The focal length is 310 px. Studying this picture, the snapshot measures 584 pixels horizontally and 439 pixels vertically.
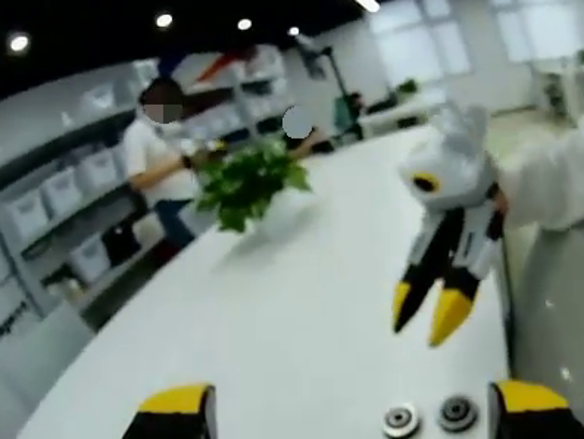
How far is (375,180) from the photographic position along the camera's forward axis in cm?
109.5

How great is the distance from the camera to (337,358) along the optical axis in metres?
0.418

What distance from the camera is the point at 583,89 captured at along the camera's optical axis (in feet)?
6.749

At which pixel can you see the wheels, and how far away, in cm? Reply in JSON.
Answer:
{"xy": [403, 423], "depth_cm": 26.0}

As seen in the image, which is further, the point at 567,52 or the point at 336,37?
the point at 336,37

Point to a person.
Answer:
[165,150]

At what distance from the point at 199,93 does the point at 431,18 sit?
12.360 feet

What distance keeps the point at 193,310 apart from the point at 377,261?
48.9 centimetres

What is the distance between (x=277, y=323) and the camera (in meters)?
0.567

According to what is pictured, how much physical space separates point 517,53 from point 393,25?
2.077 metres

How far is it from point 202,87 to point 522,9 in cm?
484.5

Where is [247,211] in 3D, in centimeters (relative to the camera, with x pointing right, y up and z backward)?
(-13.3, 2.5, -93.6)

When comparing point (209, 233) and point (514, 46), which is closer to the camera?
point (209, 233)

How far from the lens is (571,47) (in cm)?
287.1

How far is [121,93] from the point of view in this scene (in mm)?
2385

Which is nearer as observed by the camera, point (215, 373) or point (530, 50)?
point (215, 373)

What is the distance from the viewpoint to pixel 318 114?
17.006 feet

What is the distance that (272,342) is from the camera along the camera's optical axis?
0.519 metres

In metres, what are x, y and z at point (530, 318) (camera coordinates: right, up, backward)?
(0.282, -0.118, -0.280)

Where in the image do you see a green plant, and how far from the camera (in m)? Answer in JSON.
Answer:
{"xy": [249, 181], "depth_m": 0.885}
